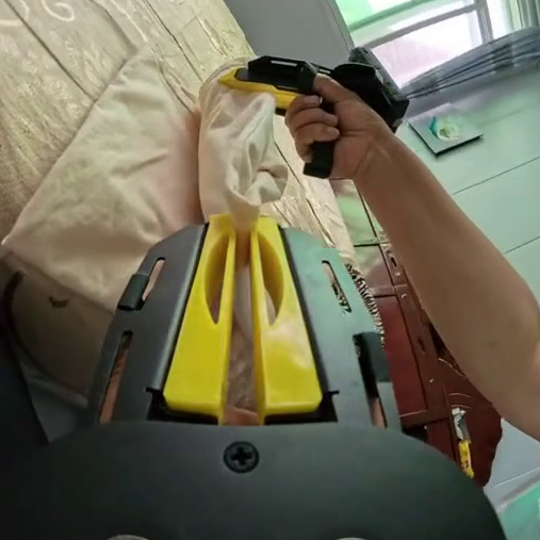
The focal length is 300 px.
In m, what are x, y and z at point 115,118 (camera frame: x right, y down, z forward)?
(-0.183, -0.175, 0.295)

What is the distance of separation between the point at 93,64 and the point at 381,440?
1.543 ft

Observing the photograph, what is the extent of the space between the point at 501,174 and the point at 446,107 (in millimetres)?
1091

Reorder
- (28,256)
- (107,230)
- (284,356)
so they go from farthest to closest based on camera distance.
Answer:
1. (107,230)
2. (28,256)
3. (284,356)

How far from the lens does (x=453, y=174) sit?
7.434 ft

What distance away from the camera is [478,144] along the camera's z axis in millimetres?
2246

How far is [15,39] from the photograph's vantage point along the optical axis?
0.176 metres

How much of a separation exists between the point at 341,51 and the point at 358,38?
1.030ft

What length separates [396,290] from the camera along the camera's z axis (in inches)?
66.39

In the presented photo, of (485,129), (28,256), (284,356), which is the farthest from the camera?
(485,129)

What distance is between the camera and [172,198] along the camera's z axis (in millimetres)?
378

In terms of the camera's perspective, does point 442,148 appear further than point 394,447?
Yes

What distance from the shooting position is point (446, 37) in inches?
90.26

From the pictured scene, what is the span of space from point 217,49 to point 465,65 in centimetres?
301.0

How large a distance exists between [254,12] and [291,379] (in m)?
3.003

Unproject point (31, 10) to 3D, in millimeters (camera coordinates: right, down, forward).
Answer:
(-286, -302, 195)

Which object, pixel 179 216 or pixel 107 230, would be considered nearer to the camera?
pixel 107 230

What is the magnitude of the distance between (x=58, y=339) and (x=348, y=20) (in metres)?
3.299

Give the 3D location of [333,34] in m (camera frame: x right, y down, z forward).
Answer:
(0.651, -2.149, 2.219)

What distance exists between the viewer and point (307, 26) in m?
2.150

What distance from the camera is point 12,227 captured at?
0.191 metres

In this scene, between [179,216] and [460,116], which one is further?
[460,116]

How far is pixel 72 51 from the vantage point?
0.262 meters
